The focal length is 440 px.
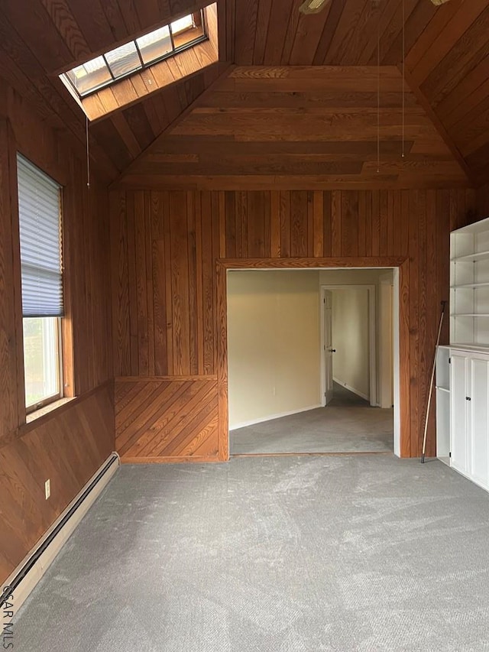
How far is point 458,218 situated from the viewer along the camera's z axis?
4508 millimetres

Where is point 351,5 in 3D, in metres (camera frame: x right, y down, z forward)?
(0.68, -2.03, 2.77)

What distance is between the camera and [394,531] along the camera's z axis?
2.92 m

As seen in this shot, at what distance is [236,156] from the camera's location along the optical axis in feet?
13.4

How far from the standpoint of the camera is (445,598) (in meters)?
2.24

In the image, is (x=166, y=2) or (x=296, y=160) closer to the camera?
(x=166, y=2)

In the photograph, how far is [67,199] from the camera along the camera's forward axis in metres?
3.28

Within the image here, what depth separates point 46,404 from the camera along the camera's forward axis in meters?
3.02

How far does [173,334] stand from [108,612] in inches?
106

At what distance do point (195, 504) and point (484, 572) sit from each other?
1.98 m

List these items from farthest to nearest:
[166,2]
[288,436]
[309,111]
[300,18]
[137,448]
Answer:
[288,436] > [137,448] > [309,111] > [300,18] > [166,2]

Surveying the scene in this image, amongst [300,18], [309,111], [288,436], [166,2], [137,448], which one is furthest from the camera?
[288,436]

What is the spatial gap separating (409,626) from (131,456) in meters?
3.09

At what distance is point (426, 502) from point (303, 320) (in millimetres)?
3596

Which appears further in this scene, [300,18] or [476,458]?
[476,458]

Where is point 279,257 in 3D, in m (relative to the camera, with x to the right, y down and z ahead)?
(0.35, -0.69, 4.46)

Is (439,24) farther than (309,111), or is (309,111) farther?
(309,111)

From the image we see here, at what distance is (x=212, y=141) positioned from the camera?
3947mm

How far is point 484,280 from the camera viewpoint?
4.27 meters

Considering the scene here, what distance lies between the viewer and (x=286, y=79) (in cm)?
350

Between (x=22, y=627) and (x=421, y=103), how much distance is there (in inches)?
178

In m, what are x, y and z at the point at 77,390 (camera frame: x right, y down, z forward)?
(-1.30, 0.51, 3.41)

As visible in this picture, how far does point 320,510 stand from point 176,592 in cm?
134
